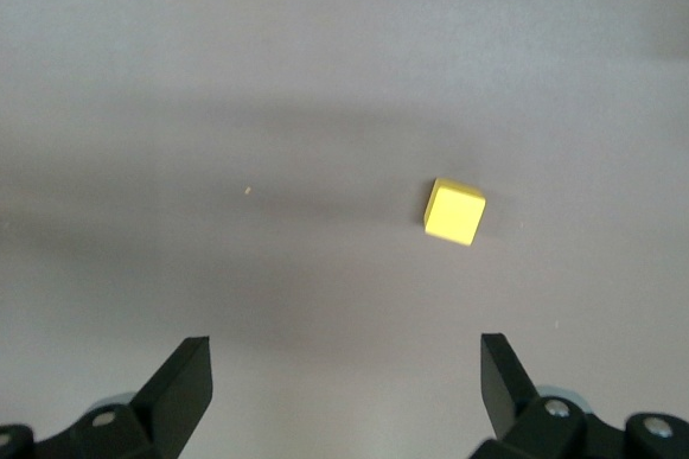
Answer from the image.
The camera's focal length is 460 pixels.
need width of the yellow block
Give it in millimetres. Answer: 56
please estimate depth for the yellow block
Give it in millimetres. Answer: 473
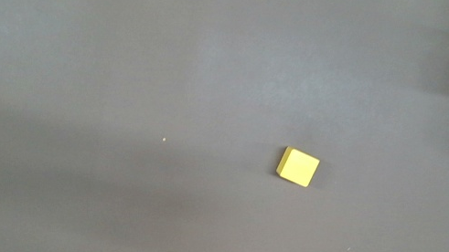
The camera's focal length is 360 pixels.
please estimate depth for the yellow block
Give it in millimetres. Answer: 588
